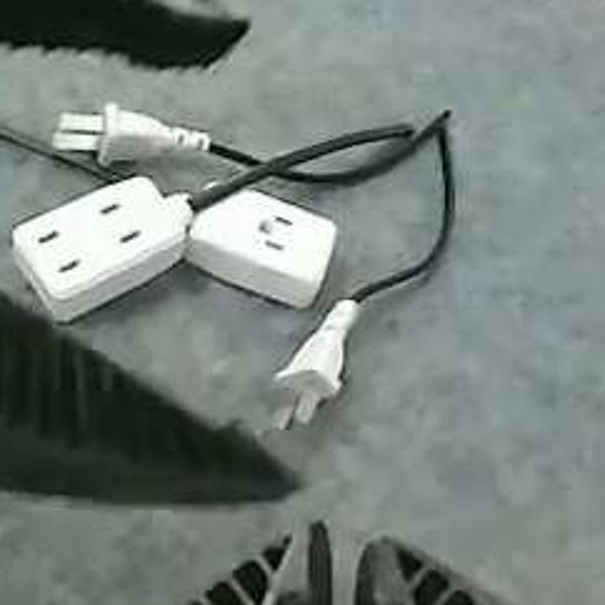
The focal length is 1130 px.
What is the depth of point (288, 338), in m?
0.388
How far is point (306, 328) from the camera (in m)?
0.393
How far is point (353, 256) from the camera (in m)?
0.422
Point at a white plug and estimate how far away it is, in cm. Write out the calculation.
Pixel: (88, 251)
Endpoints: (28, 280), (187, 201)
Size in the image = √((187 - 28)² + (280 - 201)²) = 178 px
Physical size ≈ 5.7 cm
Depth = focal length · physical size / size in the image = 1130 · 5.7 / 178 = 36.2 cm
